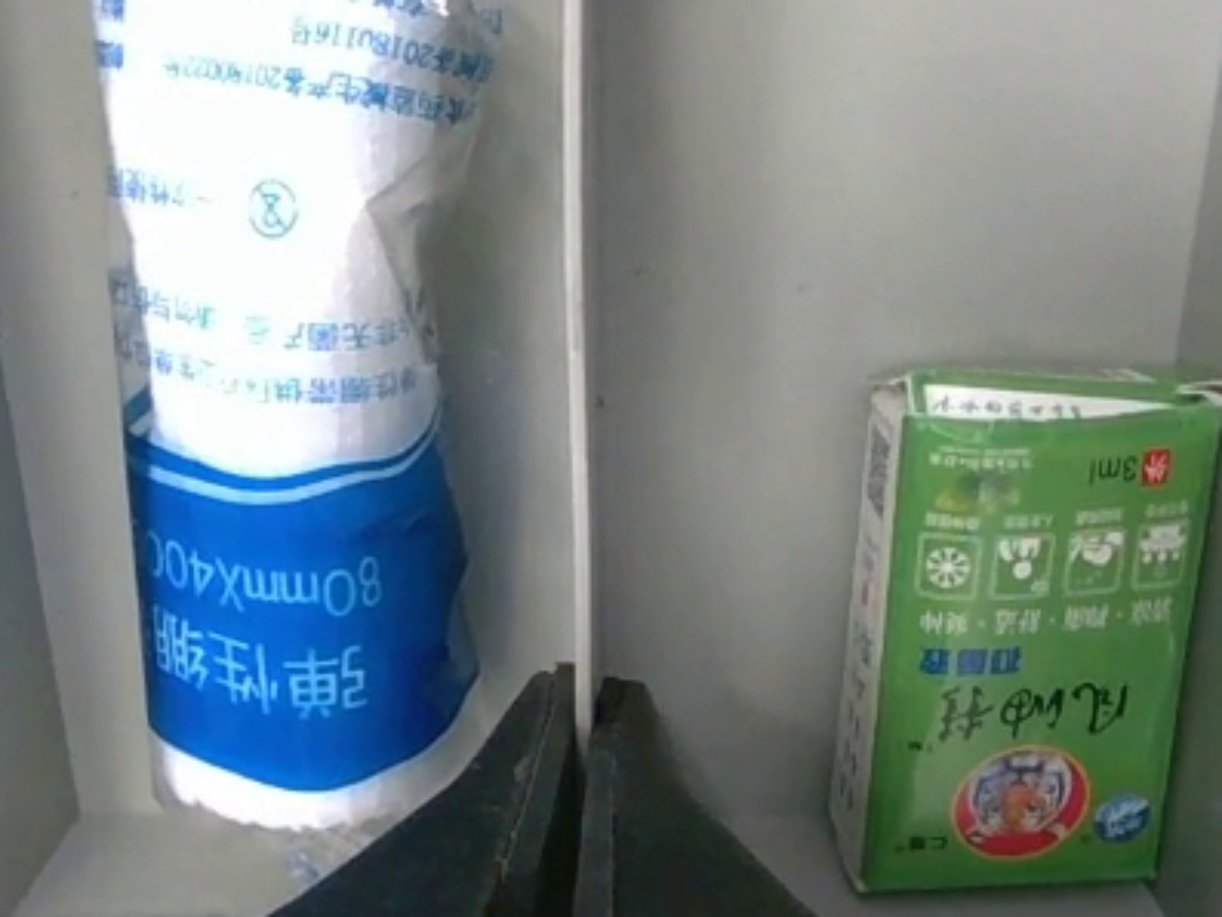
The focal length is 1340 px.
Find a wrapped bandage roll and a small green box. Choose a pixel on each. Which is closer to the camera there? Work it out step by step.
Wrapped bandage roll: pixel (272, 426), depth ≈ 11.7 cm
Small green box: pixel (1023, 629), depth ≈ 14.0 cm
Comparison: 11.7 < 14.0
Closer to the camera: wrapped bandage roll
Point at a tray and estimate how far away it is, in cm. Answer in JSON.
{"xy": [912, 118], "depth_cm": 14.0}
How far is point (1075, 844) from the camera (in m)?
0.150
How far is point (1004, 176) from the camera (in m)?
0.143
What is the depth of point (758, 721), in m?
0.165
